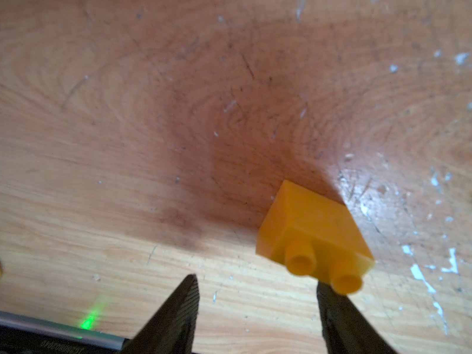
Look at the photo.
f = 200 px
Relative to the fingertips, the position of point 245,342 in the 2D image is lower.
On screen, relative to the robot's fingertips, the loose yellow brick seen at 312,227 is higher.
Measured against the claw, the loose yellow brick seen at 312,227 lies right.
